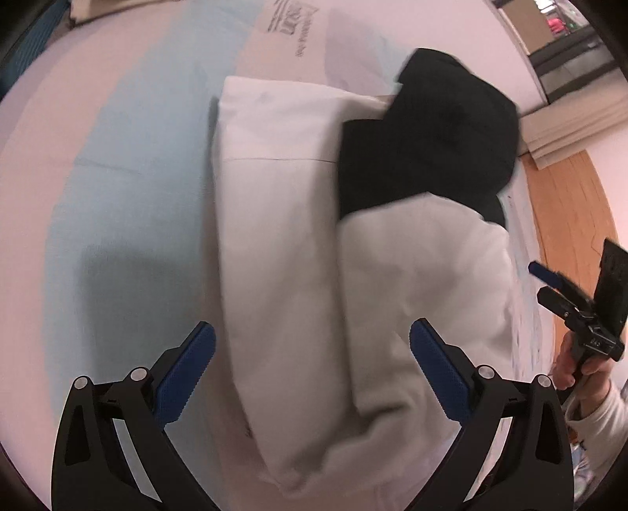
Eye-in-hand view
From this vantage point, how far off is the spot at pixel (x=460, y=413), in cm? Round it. Estimated at 6 centimetres.
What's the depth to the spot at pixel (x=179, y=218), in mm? It's roughly 175 millimetres from the lens.
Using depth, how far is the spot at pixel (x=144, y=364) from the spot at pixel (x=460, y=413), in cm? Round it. The distance is about 20 centimetres.
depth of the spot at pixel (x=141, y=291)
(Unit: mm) That's 155 millimetres.
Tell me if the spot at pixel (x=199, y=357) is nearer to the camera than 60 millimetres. Nope.
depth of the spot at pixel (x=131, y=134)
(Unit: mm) It's 170 millimetres away.
